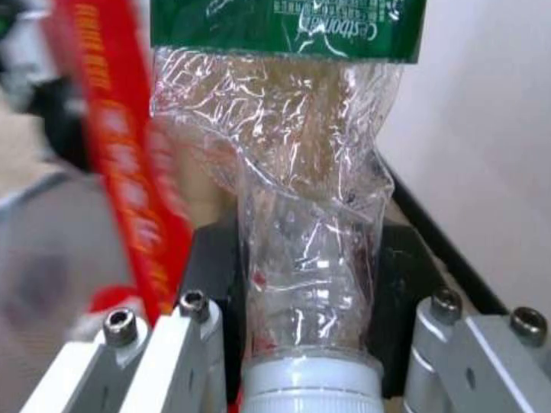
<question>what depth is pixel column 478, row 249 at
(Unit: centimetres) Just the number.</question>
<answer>94.8</answer>
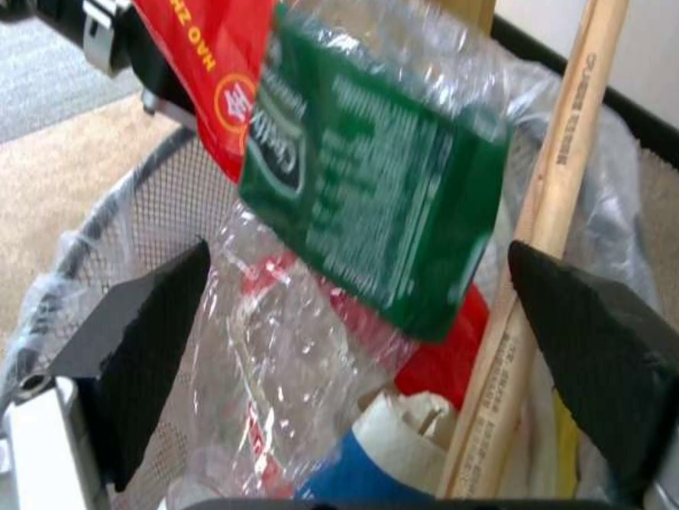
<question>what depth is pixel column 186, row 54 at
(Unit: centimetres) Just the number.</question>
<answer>14.7</answer>
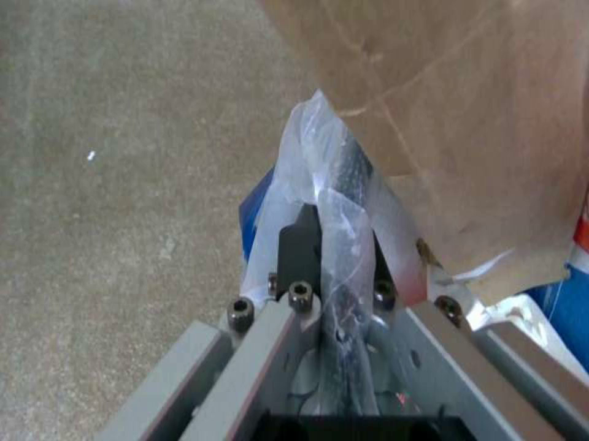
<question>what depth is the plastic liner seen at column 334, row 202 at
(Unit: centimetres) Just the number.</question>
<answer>11.8</answer>
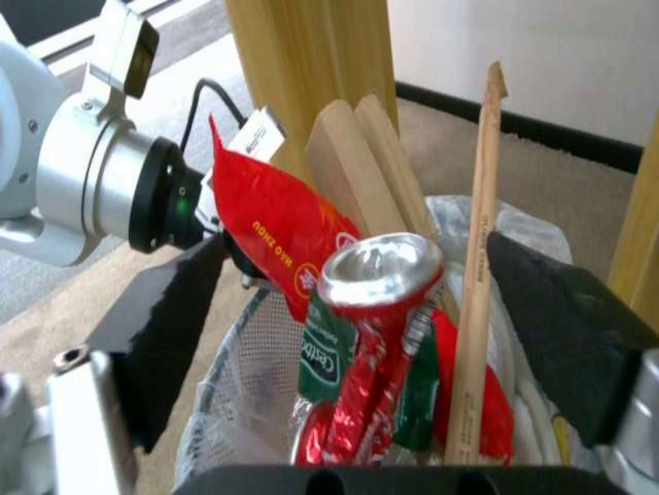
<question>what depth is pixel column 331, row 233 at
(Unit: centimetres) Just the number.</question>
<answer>22.5</answer>
